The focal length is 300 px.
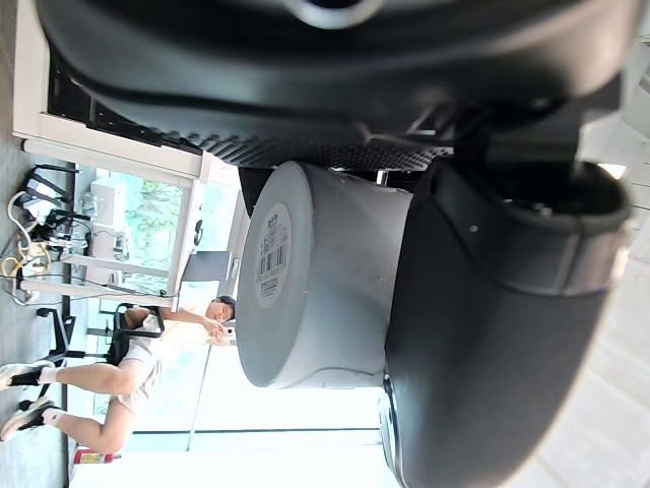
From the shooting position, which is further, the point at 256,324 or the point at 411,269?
the point at 256,324

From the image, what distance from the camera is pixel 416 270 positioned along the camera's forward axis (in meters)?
0.06

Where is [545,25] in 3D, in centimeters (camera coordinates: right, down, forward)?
(2.5, -2.9, 3.7)

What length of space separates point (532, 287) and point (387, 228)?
3.7 centimetres

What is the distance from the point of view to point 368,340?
7.2 cm

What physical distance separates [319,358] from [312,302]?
0.045 ft

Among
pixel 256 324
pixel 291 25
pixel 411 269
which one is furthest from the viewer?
pixel 256 324

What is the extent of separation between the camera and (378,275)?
7.3 cm

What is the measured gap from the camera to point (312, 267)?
6.8 centimetres

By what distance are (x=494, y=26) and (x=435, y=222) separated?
2.9cm

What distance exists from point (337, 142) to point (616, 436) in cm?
170.0

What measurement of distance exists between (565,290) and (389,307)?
0.118 feet

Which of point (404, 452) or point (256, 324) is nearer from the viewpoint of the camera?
point (404, 452)

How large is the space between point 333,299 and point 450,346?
0.03 metres

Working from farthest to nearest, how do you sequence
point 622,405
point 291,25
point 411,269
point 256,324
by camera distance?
1. point 622,405
2. point 256,324
3. point 411,269
4. point 291,25

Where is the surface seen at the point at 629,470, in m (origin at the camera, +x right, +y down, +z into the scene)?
(1.073, 0.781, 1.084)

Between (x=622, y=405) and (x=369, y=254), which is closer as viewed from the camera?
(x=369, y=254)

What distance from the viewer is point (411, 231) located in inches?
2.48

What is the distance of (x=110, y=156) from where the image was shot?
1.33 m

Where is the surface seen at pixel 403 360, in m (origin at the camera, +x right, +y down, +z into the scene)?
(0.014, 0.022, 0.065)

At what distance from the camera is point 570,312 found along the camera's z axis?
0.05m

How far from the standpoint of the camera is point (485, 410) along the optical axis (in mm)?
55

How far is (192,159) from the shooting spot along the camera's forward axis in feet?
4.61
